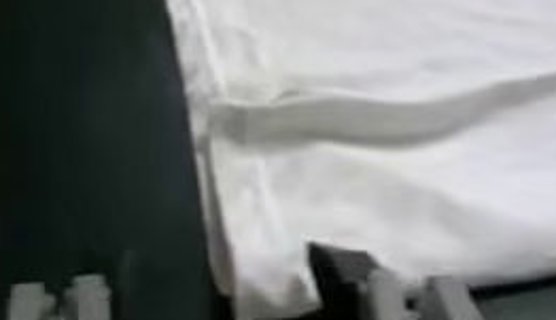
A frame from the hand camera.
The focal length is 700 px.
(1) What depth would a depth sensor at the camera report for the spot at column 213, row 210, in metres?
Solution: 0.289
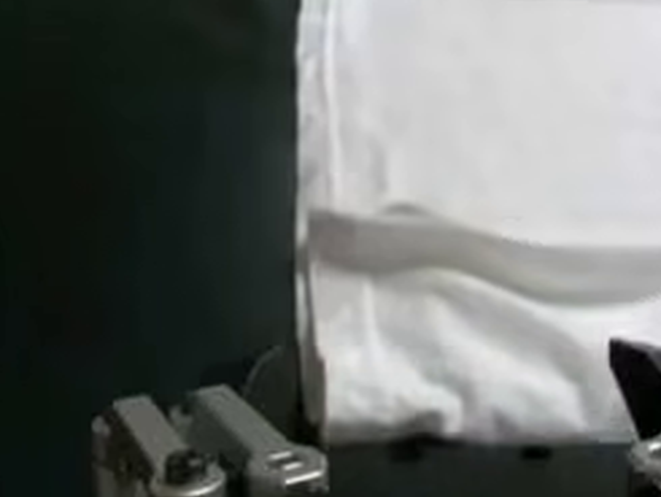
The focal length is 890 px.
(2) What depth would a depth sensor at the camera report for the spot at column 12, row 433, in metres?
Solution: 0.286
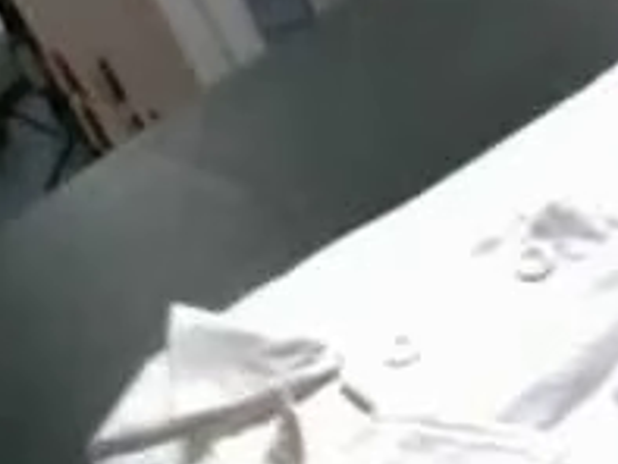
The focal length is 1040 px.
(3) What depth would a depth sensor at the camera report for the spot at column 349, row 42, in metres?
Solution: 0.608
